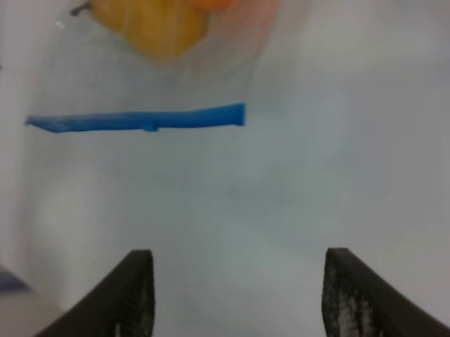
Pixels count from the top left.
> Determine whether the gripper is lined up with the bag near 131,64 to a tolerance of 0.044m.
no
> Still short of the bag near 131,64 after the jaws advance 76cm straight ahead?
no
